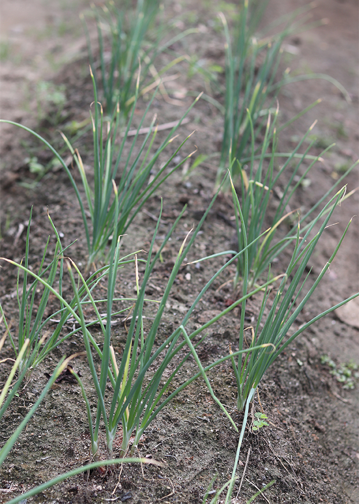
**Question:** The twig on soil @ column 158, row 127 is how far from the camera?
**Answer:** That's 98.5 cm.

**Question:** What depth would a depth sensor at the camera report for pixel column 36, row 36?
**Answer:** Approximately 136.8 cm.

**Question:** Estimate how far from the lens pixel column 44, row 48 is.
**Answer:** That's 133.4 cm.

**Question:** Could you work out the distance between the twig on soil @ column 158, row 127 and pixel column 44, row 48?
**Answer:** Best guess: 52.0 cm.

